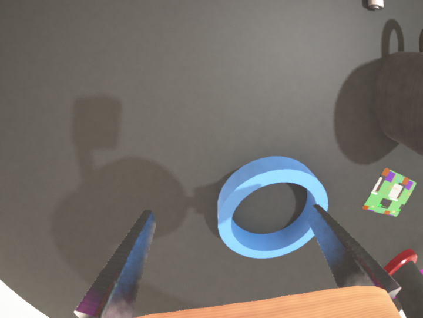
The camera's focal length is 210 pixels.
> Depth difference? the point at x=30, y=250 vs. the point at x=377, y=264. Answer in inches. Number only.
7.5
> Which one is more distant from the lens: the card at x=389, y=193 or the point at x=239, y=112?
card at x=389, y=193
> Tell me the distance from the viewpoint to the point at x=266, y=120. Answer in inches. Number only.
6.1
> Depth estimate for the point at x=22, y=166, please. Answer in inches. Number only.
6.9
